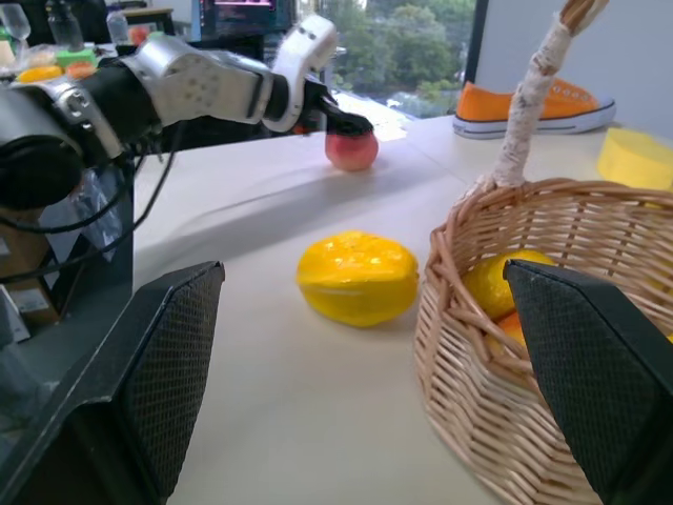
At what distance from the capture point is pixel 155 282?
79 millimetres

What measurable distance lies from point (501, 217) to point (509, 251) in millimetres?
32

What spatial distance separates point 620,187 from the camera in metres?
0.27

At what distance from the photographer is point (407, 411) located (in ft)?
0.81

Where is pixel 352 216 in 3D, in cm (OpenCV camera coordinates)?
(2.4, -3.9, 44.9)

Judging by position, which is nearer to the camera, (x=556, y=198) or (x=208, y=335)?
(x=208, y=335)

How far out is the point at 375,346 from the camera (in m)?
0.29

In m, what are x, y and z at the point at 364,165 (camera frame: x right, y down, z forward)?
(0.043, -0.112, 0.538)

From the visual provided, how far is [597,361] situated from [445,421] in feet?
0.59

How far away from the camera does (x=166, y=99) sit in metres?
0.33

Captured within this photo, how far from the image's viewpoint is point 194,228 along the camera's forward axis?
1.406 feet

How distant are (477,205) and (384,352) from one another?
117mm

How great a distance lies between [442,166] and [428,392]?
0.39 m

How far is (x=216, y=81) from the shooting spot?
0.35 m

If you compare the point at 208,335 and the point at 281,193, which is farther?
the point at 281,193

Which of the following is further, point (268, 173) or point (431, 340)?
point (268, 173)

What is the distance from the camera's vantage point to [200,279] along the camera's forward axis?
3.44 inches

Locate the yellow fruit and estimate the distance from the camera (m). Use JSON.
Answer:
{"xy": [358, 279], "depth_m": 0.278}
